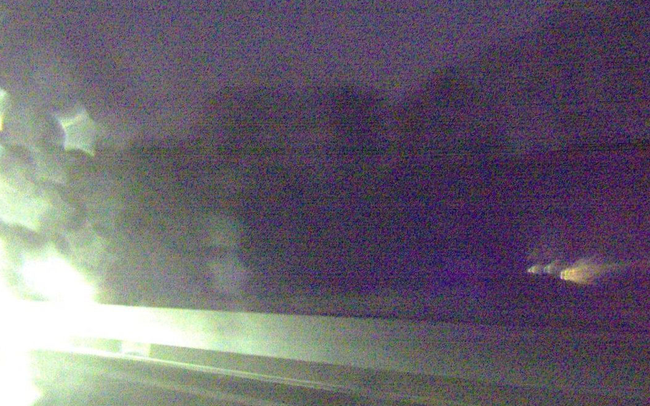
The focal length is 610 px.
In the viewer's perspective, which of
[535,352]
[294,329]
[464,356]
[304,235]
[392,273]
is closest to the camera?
[535,352]

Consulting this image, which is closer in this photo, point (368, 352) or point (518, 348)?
point (518, 348)

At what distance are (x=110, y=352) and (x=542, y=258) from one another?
2770 cm

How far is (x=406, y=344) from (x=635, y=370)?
2.34m

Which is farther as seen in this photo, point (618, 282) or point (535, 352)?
point (618, 282)

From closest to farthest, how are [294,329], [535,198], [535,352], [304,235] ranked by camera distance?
1. [535,352]
2. [294,329]
3. [535,198]
4. [304,235]

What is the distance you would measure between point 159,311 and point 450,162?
36387mm

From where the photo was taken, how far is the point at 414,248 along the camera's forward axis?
1464 inches

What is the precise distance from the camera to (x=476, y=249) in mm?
34444

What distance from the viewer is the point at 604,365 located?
6.00 m

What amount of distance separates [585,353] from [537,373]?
48 centimetres

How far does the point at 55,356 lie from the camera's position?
1088cm

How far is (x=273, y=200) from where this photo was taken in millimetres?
46550

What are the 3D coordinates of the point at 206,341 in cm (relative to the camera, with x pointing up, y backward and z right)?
(-208, -926, -183)

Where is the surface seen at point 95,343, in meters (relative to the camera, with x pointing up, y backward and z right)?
(-2.52, -10.82, -4.25)

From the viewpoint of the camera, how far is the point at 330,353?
308 inches

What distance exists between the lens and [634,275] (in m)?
29.5

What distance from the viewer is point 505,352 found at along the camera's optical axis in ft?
21.5

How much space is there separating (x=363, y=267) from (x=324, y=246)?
12.9 ft

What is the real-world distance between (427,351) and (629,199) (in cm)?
2665

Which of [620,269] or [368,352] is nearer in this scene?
[368,352]

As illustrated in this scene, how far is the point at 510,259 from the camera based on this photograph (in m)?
33.5

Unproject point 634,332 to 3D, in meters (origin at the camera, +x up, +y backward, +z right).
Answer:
(-1.18, -5.94, 2.86)
